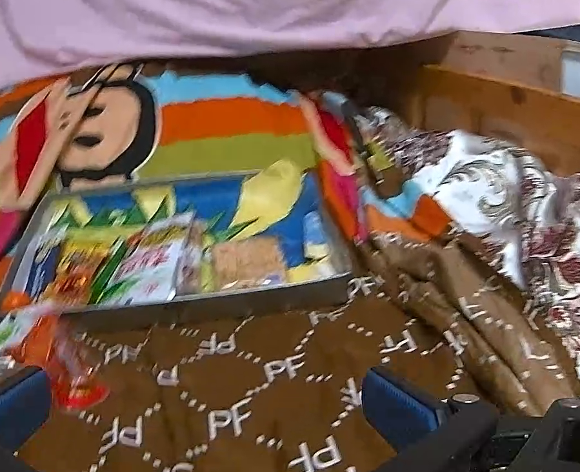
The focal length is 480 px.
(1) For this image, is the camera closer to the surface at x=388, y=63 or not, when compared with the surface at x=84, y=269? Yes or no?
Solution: No
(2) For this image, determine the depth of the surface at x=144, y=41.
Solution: Approximately 791 millimeters
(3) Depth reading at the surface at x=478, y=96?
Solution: Approximately 670 millimeters
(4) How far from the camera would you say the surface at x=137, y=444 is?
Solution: Approximately 288 millimeters
